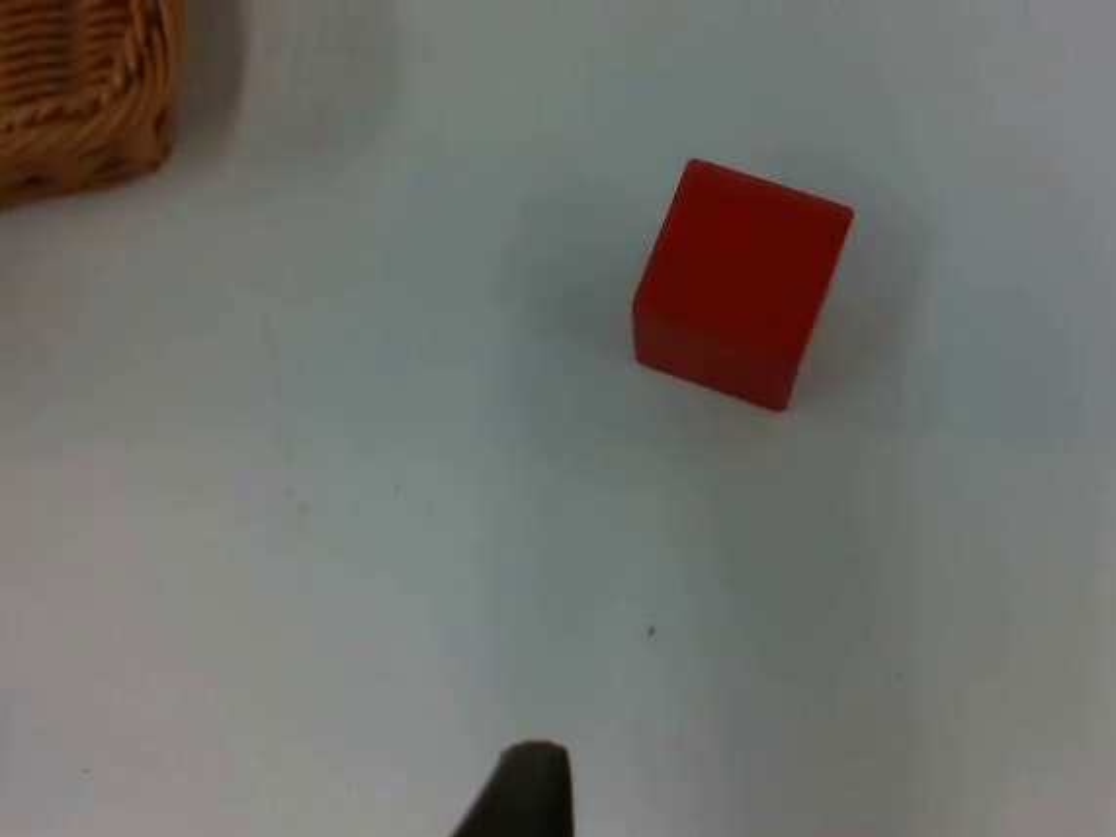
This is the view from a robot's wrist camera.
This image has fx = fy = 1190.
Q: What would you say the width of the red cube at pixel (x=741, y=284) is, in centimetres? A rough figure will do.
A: Roughly 5 cm.
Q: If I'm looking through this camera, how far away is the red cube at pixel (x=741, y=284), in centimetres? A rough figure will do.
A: Roughly 33 cm.
